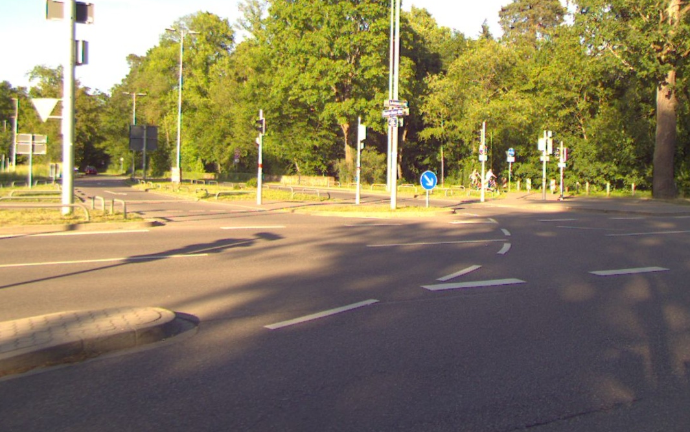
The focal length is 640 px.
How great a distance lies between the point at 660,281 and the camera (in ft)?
25.6

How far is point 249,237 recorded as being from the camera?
10884mm

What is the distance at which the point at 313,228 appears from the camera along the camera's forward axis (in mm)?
12487

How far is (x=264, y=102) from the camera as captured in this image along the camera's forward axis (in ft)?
195

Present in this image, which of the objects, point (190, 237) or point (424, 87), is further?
point (424, 87)

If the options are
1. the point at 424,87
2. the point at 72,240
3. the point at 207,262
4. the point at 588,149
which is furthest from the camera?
the point at 424,87

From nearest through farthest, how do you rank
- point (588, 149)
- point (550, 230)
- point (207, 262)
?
point (207, 262) < point (550, 230) < point (588, 149)

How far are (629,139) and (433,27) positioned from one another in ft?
106

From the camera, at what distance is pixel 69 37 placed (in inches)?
543

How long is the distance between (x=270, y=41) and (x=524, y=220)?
46295mm

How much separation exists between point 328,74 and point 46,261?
45125 mm

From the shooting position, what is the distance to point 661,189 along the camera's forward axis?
29287 mm

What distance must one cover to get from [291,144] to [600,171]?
2893cm

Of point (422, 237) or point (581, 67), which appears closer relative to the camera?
point (422, 237)

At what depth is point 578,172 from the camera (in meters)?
47.6

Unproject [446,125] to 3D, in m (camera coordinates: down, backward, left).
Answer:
(-7.64, -55.16, -8.84)

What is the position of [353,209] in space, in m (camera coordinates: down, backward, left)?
(-0.20, -18.17, -0.24)

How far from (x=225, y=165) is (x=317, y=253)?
6958 cm

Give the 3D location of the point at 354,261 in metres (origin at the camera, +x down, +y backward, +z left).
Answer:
(0.57, -8.63, -0.12)

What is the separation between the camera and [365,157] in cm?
5369

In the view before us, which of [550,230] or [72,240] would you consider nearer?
[72,240]

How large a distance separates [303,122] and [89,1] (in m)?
46.8

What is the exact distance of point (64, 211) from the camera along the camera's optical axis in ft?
45.4
